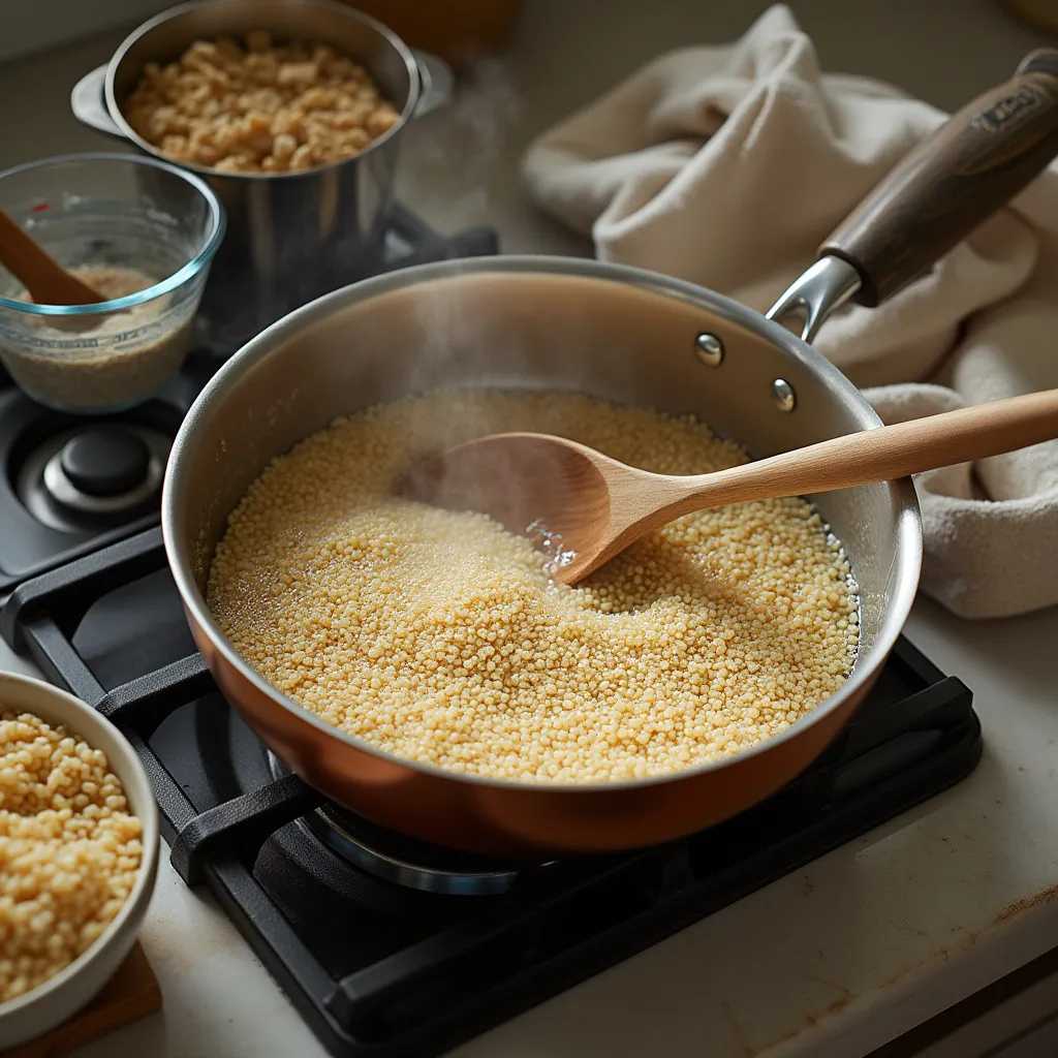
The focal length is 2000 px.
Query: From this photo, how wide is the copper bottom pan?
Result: 287 millimeters.
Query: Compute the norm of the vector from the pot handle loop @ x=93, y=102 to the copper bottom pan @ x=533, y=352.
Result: 214 millimeters.
